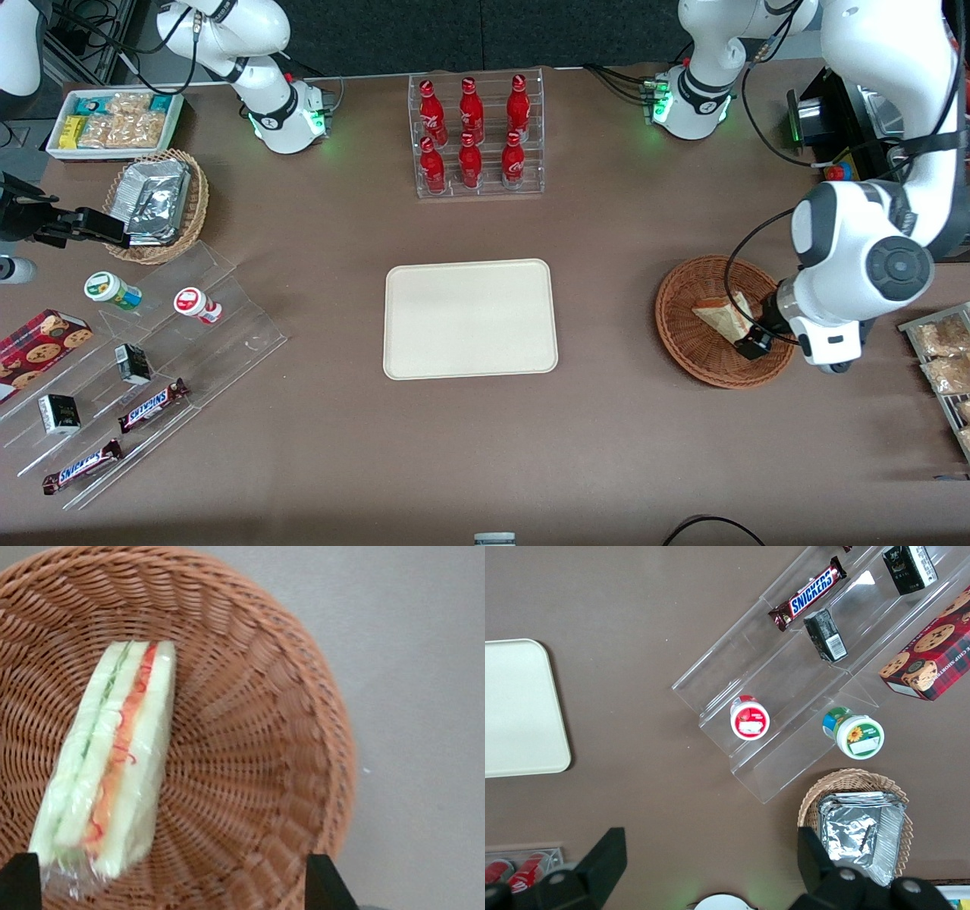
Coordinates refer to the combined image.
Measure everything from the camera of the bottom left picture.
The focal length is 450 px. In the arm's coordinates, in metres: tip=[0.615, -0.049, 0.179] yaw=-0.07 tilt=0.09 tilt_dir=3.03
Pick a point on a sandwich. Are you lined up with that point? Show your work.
Sandwich: pixel (108, 762)
Going straight down, the gripper lands at: (211, 752)
Offset right in the image ≈ -0.050 m
Offset up in the image ≈ 0.013 m (as if seen from straight overhead; perspective puts the point's pixel below the landing spot)
Image right, in the arm's axes = (cos(yaw), sin(yaw)) = (cos(-0.07), sin(-0.07)) = (0.998, -0.070)
Image up, in the arm's axes = (-sin(yaw), cos(yaw)) = (0.070, 0.998)
Move = offset right · image right + offset up · image up = -0.050 · (0.998, -0.070) + 0.013 · (0.070, 0.998) = (-0.049, 0.016) m
Goal = tip + move = (0.615, -0.049) + (-0.049, 0.016) = (0.566, -0.033) m
Length of the move = √((-0.049)² + 0.016²) = 0.052 m
Lined up (within 0.02 m)? 0.052 ≥ 0.02, so no
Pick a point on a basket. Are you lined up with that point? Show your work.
Basket: pixel (300, 675)
Going straight down, the gripper lands at: (211, 752)
Offset right in the image ≈ 0.056 m
Offset up in the image ≈ 0.057 m
Image right, in the arm's axes = (cos(yaw), sin(yaw)) = (cos(-0.07), sin(-0.07)) = (0.998, -0.070)
Image up, in the arm's axes = (-sin(yaw), cos(yaw)) = (0.070, 0.998)
Move = offset right · image right + offset up · image up = 0.056 · (0.998, -0.070) + 0.057 · (0.070, 0.998) = (0.060, 0.053) m
Goal = tip + move = (0.615, -0.049) + (0.060, 0.053) = (0.675, 0.004) m
Length of the move = √(0.060² + 0.053²) = 0.080 m
Lined up (within 0.02 m)? 0.080 ≥ 0.02, so no
